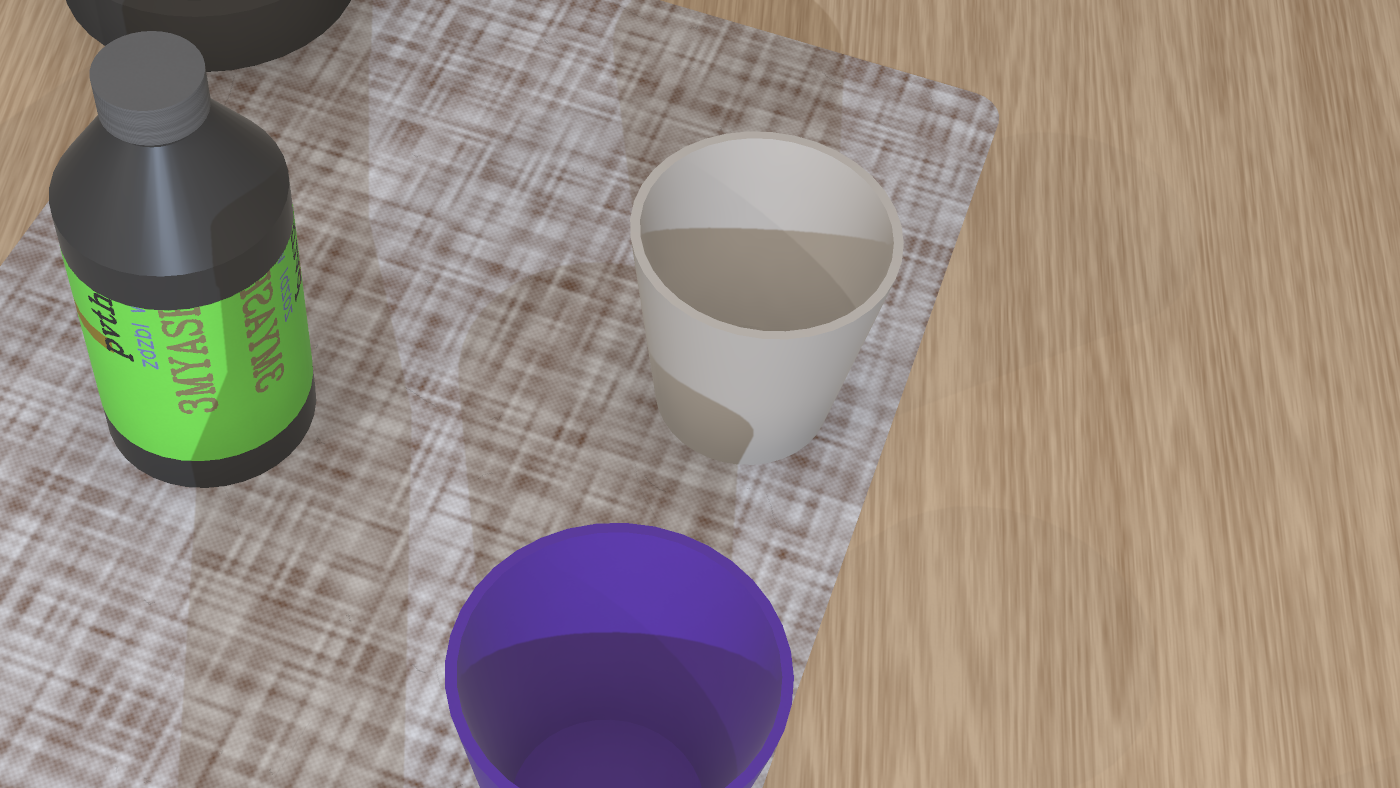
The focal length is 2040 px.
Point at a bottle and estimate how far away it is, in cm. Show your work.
Pixel: (184, 270)
Endpoints: (70, 286), (295, 230)
Size in the image = sqrt((295 - 70)**2 + (286 - 230)**2) = 232 px
Real size ~ 6.5 cm
Distance from the camera = focal length * real size / size in the image = 2040 * 6.5 / 232 = 57.2 cm
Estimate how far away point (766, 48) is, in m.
0.779
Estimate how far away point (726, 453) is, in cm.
65.6
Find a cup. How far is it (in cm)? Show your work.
Pixel: (762, 270)
Endpoints: (670, 428), (813, 141)
Size in the image = sqrt((813 - 670)**2 + (428 - 141)**2) = 321 px
Real size ~ 10.3 cm
Distance from the camera = focal length * real size / size in the image = 2040 * 10.3 / 321 = 65.5 cm
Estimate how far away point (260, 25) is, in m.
0.733
